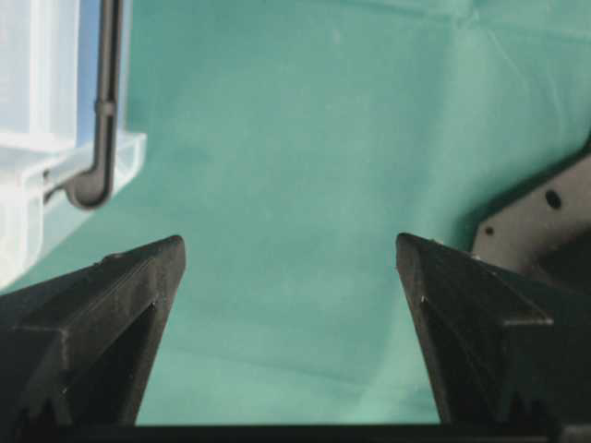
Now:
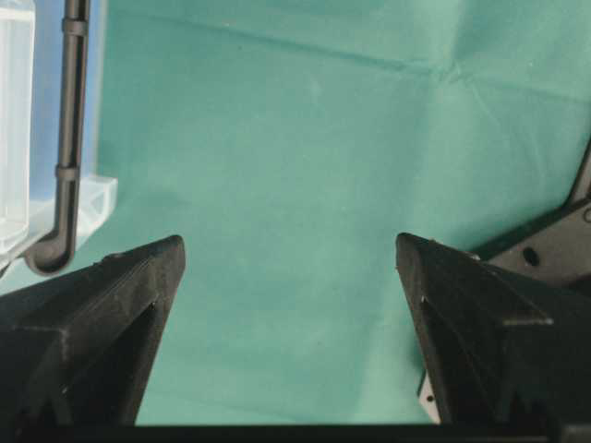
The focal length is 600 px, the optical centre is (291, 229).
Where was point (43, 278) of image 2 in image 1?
[82, 214]
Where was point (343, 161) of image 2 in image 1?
[366, 110]
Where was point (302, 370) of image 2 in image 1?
[328, 324]
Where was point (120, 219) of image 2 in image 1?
[148, 175]
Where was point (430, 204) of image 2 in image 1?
[452, 152]
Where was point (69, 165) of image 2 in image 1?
[108, 99]
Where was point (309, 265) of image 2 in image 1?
[334, 217]
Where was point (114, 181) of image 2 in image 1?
[144, 136]
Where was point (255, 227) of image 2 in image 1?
[280, 180]
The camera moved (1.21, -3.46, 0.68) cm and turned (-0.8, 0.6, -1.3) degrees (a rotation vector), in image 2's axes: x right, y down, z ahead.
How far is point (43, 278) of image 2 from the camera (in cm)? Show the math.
Same point in image 1: (82, 214)
Lens distortion: small
With the camera's turn undone = (82, 214) rotated by (0.8, -0.6, 1.3) degrees = (75, 201)
Disparity in y = 201 − 278 = -77 px
Pixels from centre = 201 − 229 = -28 px
Depth = (focal length × move down − pixels from centre × move ahead) ÷ disparity = (600 × (-3.46) − (-28) × 0.68) ÷ (-77) = (-2076 − (-19.04)) ÷ (-77) = -2056.96 ÷ (-77) = 26.7 cm
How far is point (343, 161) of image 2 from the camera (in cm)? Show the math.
Same point in image 1: (366, 110)
Lens distortion: small
With the camera's turn undone = (366, 110) rotated by (0.8, -0.6, 1.3) degrees = (363, 103)
Disparity in y = 103 − 161 = -58 px
Pixels from centre = 103 − 229 = -126 px
Depth = (focal length × move down − pixels from centre × move ahead) ÷ disparity = (600 × (-3.46) − (-126) × 0.68) ÷ (-58) = (-2076 − (-85.68)) ÷ (-58) = -1990.32 ÷ (-58) = 34.3 cm
